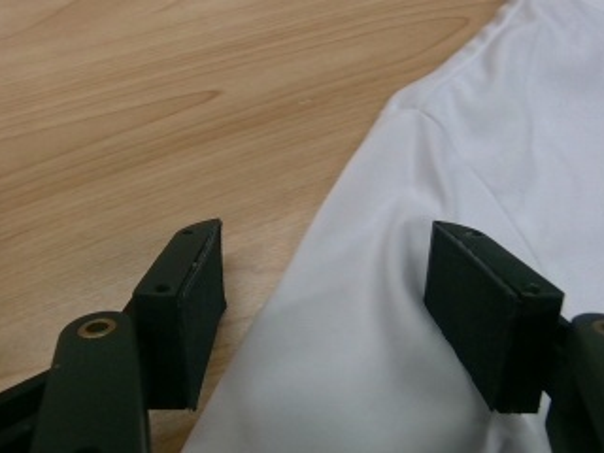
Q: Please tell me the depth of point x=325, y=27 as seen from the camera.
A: 15 centimeters.
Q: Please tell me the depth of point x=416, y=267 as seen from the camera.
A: 10 centimeters.
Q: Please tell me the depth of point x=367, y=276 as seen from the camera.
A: 11 centimeters.
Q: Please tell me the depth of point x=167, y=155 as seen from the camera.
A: 13 centimeters.
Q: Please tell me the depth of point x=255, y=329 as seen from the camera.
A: 11 centimeters.
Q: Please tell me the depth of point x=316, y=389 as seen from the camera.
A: 10 centimeters.
